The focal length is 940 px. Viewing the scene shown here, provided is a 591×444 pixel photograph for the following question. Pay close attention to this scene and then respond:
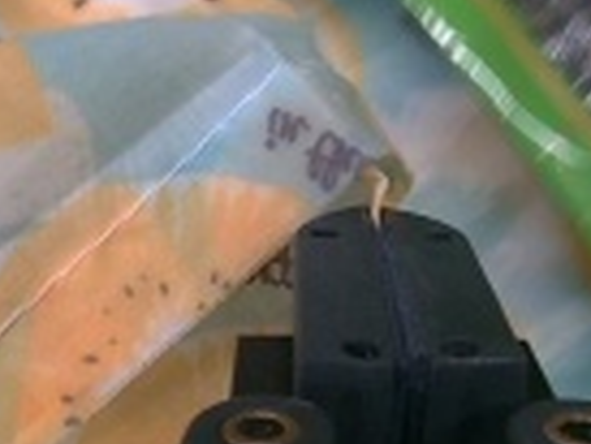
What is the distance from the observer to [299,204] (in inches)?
3.94

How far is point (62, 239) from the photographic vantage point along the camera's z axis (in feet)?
0.324

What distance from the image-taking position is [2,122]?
0.097m

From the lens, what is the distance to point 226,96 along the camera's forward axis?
3.92 inches

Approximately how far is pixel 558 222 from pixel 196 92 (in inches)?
2.27

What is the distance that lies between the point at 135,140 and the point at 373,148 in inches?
1.00

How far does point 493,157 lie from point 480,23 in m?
0.022

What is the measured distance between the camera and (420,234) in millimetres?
102

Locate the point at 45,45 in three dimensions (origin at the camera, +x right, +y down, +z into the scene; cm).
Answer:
(-2.6, -1.8, 10.0)

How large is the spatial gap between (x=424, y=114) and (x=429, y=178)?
0.010 metres

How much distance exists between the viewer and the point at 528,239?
0.429ft

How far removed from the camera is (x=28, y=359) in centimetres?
9.4

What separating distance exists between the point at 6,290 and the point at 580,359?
0.075 m

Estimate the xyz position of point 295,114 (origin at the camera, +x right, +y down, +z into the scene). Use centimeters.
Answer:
(0.0, -1.1, 10.0)

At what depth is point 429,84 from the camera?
14.1cm

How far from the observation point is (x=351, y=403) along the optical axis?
0.081 m

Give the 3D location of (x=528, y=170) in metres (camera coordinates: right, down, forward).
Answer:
(0.033, -0.007, 0.133)
